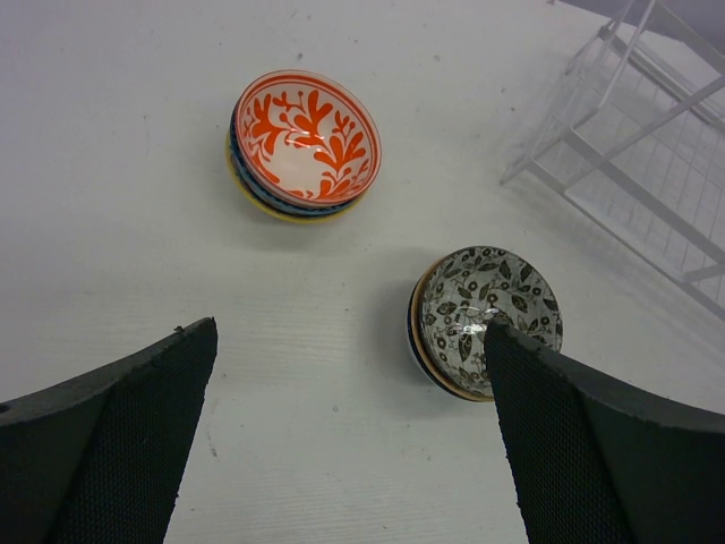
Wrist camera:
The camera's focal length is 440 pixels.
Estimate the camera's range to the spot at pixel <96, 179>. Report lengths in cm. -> Maybe 35.3 cm.
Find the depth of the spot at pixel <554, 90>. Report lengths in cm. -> About 55.9 cm from the camera.
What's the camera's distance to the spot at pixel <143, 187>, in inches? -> It's 14.3 in away.
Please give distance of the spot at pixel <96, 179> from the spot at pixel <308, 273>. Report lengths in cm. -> About 18.6 cm apart.
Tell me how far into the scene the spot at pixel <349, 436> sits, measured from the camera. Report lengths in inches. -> About 14.1 in from the camera.
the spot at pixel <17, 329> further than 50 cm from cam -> no
